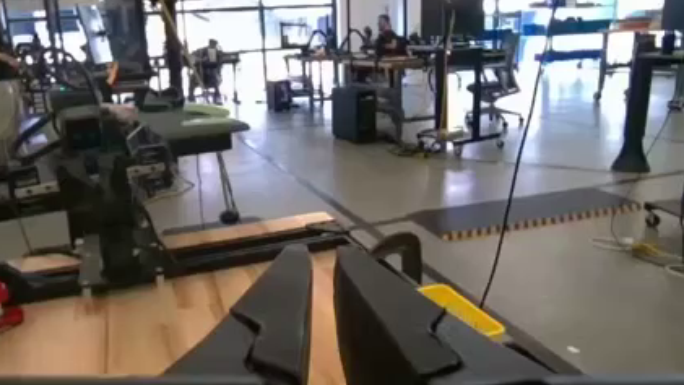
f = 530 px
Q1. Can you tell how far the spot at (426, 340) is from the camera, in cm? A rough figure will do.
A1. 7 centimeters

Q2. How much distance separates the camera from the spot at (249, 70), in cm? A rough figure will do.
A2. 589 centimeters

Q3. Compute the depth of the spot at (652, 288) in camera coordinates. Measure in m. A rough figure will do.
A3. 2.51 meters

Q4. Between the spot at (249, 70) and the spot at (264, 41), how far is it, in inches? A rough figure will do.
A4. 14 inches

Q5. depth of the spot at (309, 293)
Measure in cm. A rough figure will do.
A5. 9 centimeters

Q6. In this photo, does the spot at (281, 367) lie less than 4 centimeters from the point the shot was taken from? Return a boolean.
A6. false

